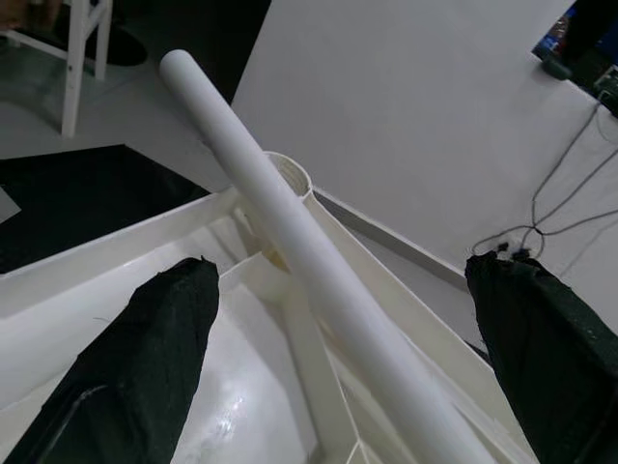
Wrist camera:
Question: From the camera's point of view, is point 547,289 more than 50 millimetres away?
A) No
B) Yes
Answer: B

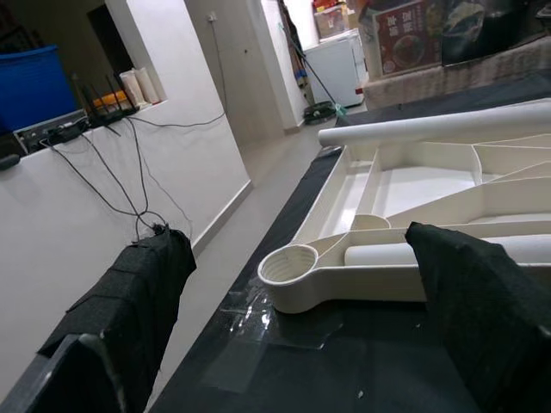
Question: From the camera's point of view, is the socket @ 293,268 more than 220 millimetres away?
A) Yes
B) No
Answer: A

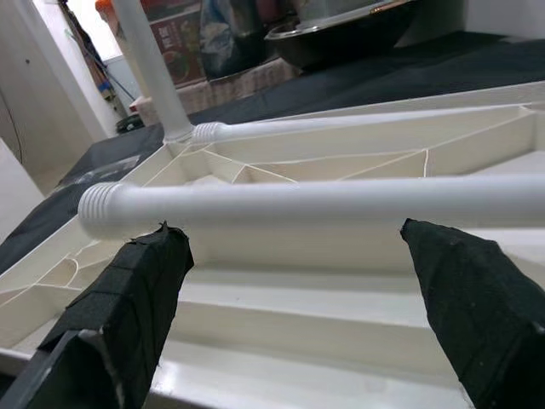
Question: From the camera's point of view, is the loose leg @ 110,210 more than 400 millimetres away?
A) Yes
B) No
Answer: B

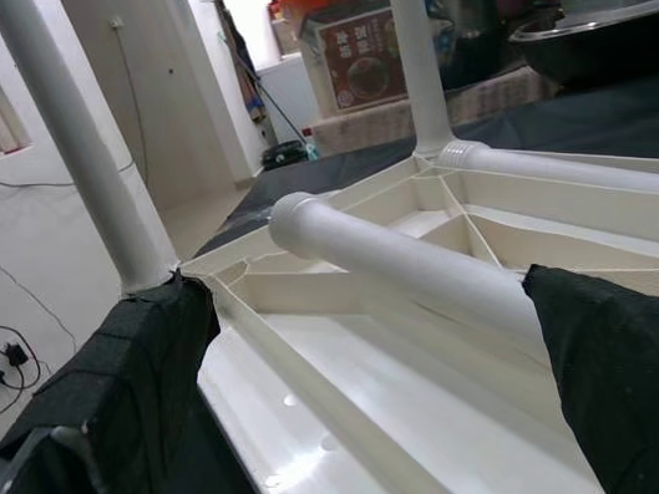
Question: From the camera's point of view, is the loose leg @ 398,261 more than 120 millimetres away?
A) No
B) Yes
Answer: B

